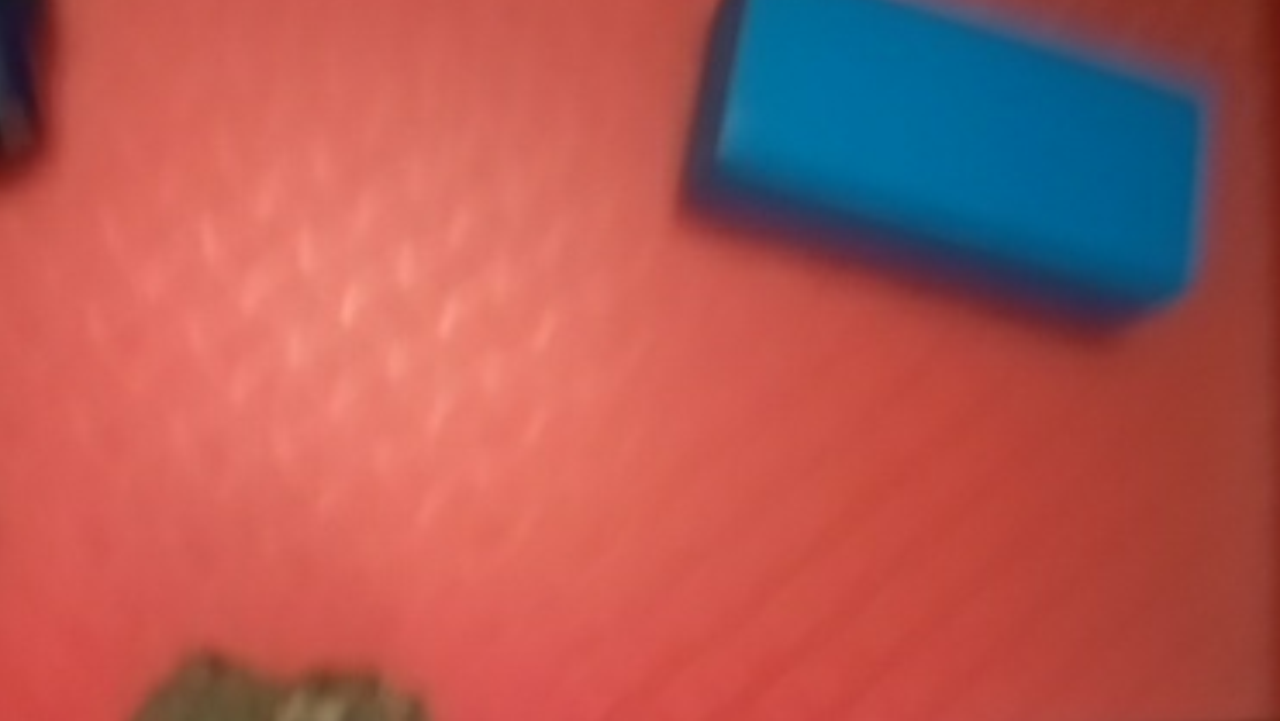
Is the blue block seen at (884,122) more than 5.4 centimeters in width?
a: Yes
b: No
b
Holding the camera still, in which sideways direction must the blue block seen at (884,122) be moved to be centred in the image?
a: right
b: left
b
